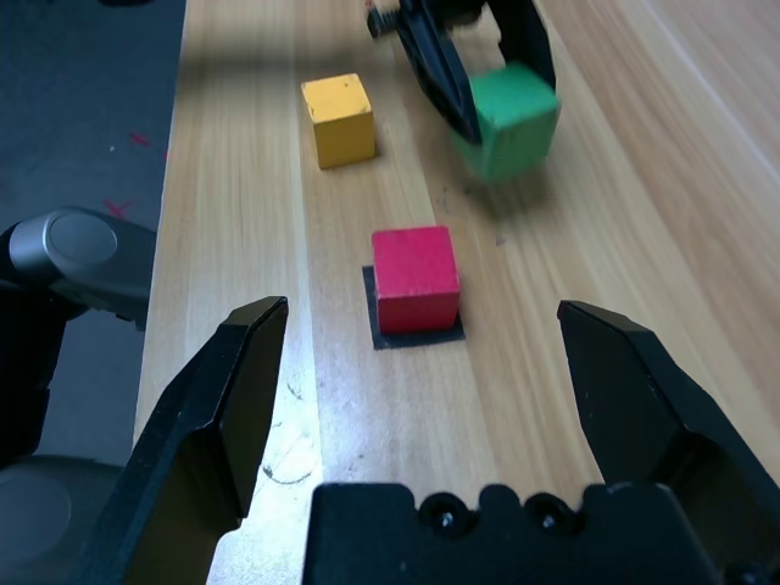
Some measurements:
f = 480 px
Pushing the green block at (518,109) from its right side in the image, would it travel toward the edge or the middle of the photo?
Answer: the middle
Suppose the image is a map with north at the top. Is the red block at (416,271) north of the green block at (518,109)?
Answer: no
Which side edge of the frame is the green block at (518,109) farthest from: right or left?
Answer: left
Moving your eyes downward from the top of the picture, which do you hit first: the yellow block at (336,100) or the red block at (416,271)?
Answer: the yellow block
